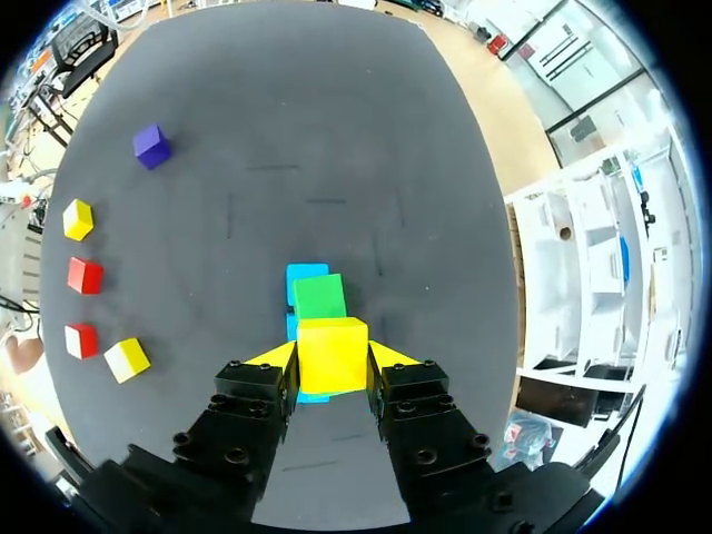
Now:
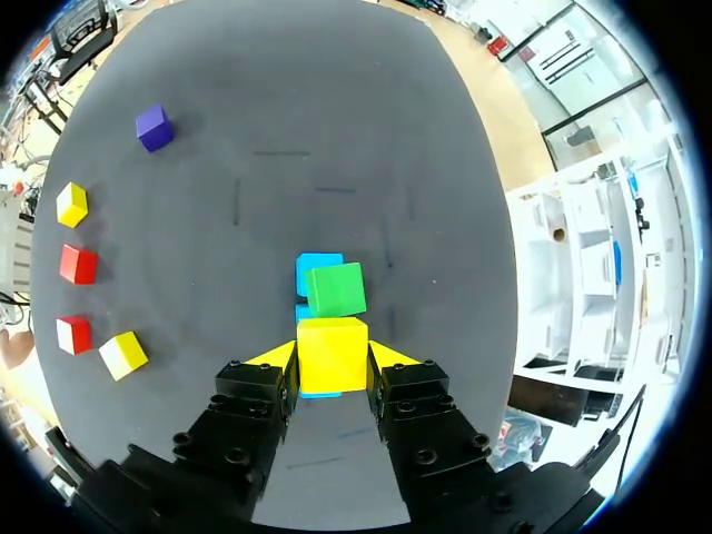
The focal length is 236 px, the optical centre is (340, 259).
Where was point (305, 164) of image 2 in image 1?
[296, 175]
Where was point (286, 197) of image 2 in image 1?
[278, 209]
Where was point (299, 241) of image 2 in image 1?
[291, 251]
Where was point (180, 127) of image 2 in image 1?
[177, 144]
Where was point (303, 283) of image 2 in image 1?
[291, 292]
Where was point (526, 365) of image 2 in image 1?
[536, 366]
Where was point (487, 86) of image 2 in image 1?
[489, 86]
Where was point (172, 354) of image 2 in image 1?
[173, 358]
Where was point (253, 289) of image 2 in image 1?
[247, 298]
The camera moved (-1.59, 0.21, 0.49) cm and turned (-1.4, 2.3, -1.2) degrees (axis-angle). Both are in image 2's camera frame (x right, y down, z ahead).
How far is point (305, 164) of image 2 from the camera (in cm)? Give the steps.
Match in image 1: (296, 175)
Lens distortion: small
Without the rotation = (296, 175) rotated by (1.4, -2.3, 1.2) degrees = (288, 167)
Parallax in x = 288 − 305 = -17 px
Pixels from centre = 288 − 340 = -52 px
Depth = (focal length × move right − pixels from centre × move ahead) / parallax = (236 × (-1.59) − (-52) × 0.49) / (-17) = (-375.24 − (-25.48)) / (-17) = -349.76 / (-17) = 20.6 cm
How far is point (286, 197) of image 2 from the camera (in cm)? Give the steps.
Match in image 1: (278, 209)
Lens distortion: small
Without the rotation = (278, 209) rotated by (1.4, -2.3, 1.2) degrees = (269, 201)
Parallax in x = 269 − 286 = -17 px
Pixels from centre = 269 − 340 = -71 px
Depth = (focal length × move right − pixels from centre × move ahead) / parallax = (236 × (-1.59) − (-71) × 0.49) / (-17) = (-375.24 − (-34.79)) / (-17) = -340.45 / (-17) = 20.0 cm
